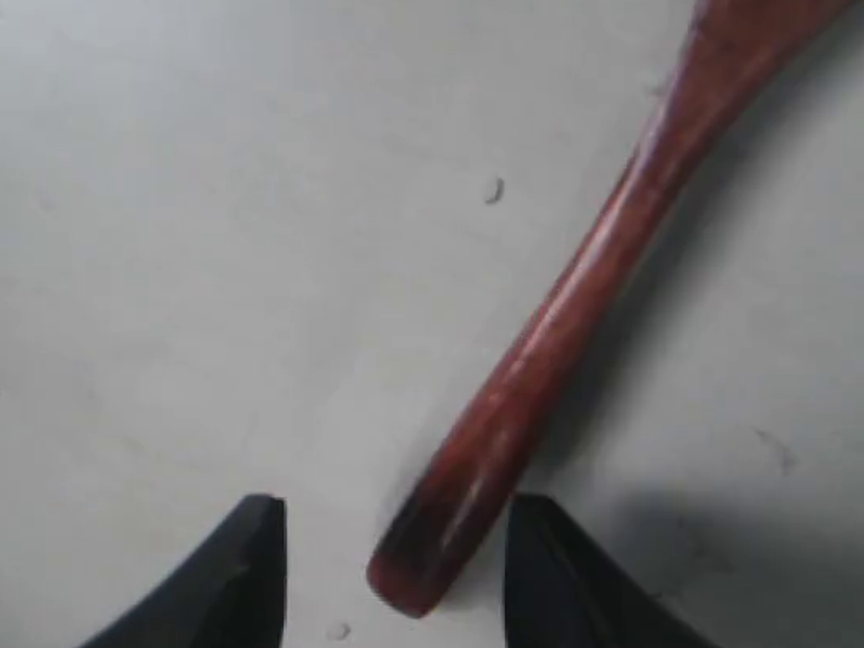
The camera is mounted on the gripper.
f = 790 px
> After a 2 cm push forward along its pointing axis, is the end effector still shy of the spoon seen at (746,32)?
no
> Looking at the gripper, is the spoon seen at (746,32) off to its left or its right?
right
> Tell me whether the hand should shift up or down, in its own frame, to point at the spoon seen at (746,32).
up
